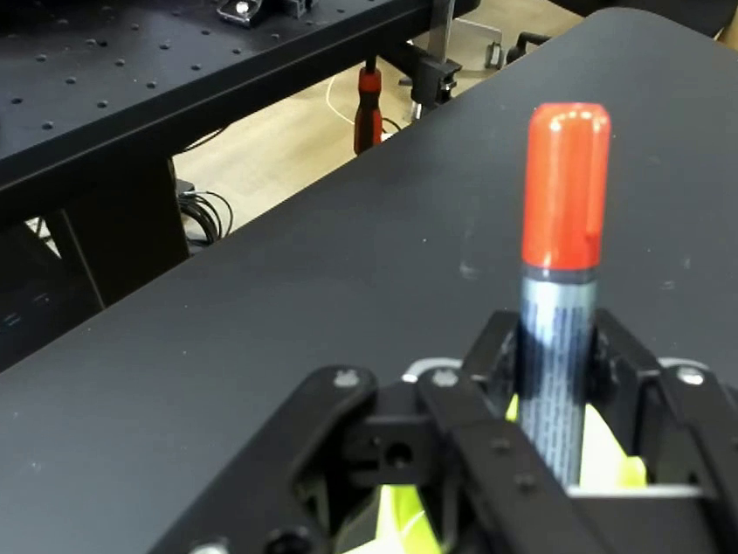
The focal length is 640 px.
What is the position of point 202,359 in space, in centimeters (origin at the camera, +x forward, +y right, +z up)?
(33.4, -8.3, -4.2)

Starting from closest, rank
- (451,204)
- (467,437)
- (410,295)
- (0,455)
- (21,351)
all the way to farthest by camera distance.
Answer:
(467,437) < (0,455) < (410,295) < (451,204) < (21,351)

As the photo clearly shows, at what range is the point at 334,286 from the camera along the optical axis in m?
0.370

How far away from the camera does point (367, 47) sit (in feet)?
1.569

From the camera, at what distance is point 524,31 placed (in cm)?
200.6

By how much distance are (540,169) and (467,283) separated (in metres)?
0.238

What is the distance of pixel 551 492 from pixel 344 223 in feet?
1.081

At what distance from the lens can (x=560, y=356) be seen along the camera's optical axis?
0.146 meters

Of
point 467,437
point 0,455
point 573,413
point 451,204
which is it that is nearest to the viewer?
point 467,437

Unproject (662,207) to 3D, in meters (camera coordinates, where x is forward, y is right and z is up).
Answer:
(0.433, 0.207, 0.049)

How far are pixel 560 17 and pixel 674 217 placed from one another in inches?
82.44

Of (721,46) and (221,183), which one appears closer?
(721,46)

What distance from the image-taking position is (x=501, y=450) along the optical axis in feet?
0.312

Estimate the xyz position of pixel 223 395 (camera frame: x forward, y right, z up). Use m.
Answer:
(0.321, -0.070, -0.058)

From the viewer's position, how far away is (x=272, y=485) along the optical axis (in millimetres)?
96

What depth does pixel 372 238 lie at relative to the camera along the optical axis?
1.303 feet

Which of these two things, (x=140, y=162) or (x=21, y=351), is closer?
(x=140, y=162)

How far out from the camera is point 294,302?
36.1cm

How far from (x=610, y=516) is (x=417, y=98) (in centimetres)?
51.4

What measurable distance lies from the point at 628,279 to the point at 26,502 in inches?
13.10

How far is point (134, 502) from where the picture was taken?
0.285 metres

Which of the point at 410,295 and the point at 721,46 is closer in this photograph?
the point at 410,295

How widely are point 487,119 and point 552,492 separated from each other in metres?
0.440
